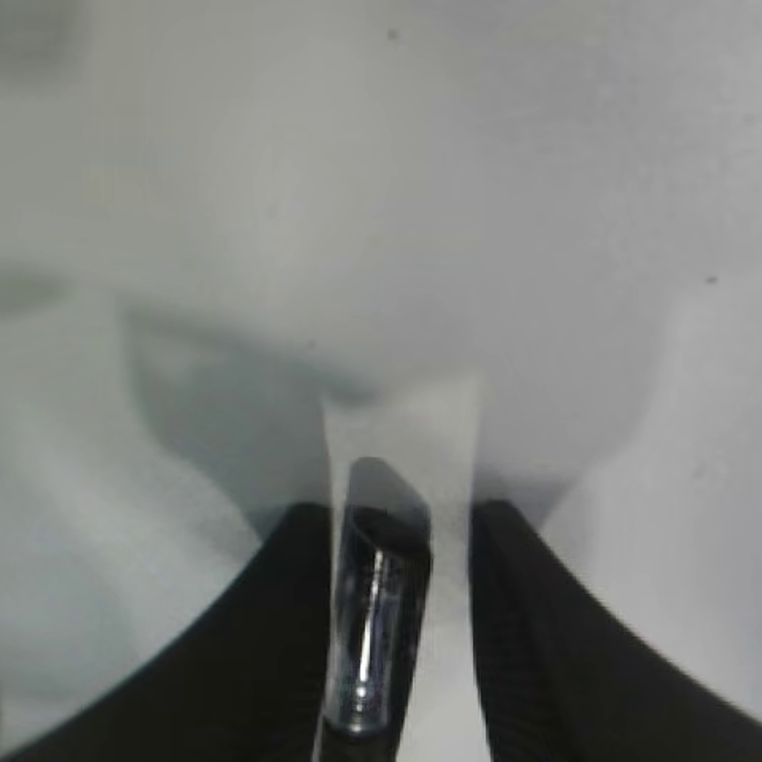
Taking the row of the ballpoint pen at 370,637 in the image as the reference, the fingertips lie above it.
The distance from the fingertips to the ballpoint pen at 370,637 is 1.4 cm.
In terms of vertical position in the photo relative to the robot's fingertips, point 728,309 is further up.
